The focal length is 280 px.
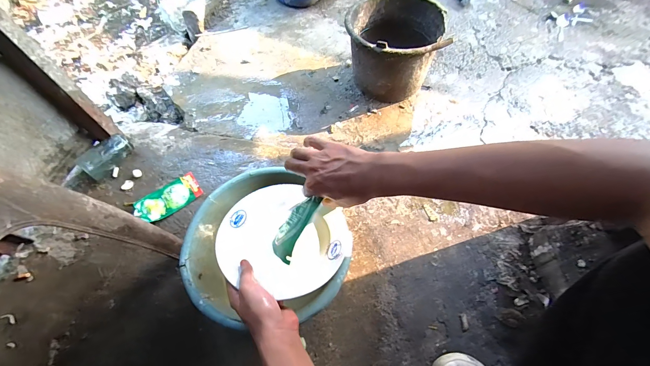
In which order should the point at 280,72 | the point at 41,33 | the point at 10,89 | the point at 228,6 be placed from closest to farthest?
the point at 10,89 → the point at 280,72 → the point at 228,6 → the point at 41,33

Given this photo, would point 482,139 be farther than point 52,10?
No

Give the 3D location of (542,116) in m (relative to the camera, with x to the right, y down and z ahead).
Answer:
(0.702, -0.214, 0.914)

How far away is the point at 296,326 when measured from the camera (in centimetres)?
36.5

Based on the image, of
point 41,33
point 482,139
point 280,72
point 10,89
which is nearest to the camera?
point 10,89

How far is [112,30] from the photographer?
5.302 ft

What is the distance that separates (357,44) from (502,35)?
2.379 ft

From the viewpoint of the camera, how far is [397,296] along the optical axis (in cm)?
60.0

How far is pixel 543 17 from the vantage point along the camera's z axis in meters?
1.213

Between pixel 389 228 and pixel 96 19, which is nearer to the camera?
pixel 389 228

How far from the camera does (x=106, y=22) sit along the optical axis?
5.520 ft

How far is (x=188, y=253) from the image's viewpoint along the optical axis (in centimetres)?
47.9

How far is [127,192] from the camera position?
0.767 meters

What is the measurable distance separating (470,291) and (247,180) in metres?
0.516

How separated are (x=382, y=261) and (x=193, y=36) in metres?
1.253

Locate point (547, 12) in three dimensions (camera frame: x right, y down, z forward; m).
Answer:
(0.971, -0.743, 1.237)

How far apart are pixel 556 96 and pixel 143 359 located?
4.463ft

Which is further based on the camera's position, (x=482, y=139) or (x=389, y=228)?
(x=482, y=139)

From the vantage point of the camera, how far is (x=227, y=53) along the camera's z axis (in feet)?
3.778

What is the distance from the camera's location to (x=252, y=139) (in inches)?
35.05

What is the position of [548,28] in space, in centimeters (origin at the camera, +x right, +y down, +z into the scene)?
(91.7, -63.3, 116.3)

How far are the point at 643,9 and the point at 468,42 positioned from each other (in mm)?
818

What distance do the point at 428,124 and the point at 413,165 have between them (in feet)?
2.159
